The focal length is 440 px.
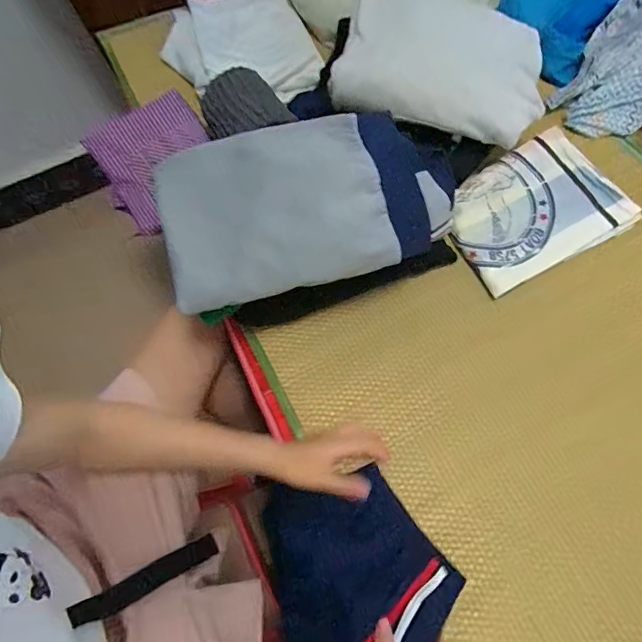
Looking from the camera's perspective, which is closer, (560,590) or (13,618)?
(13,618)

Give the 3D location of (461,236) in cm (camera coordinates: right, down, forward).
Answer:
(22.4, -13.4, 66.9)

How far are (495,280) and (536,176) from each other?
0.20 metres

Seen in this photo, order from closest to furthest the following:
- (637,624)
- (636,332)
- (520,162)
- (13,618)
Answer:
(13,618) < (637,624) < (636,332) < (520,162)

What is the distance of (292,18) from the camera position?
855mm

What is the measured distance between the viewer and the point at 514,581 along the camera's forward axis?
20.01 inches

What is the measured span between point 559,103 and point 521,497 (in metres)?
0.68

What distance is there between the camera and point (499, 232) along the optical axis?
0.67 metres

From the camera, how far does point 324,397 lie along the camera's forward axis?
613 mm

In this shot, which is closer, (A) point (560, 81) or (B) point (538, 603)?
(B) point (538, 603)

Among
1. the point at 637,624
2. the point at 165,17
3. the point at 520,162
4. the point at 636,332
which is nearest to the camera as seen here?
the point at 637,624

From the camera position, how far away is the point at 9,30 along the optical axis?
691mm

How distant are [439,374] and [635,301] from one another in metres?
0.31

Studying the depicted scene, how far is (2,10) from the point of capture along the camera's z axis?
665 mm

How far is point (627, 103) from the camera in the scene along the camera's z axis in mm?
716

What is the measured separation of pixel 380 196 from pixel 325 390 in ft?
0.90

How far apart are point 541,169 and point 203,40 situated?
27.76 inches

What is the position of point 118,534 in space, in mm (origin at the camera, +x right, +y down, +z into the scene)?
(-227, 242, 519)

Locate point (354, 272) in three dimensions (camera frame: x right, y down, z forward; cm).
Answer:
(4.3, -6.0, 52.7)

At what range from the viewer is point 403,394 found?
606 mm

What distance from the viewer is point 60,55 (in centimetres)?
70.4

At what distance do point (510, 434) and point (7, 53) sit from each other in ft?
3.16

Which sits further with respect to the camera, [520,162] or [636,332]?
[520,162]
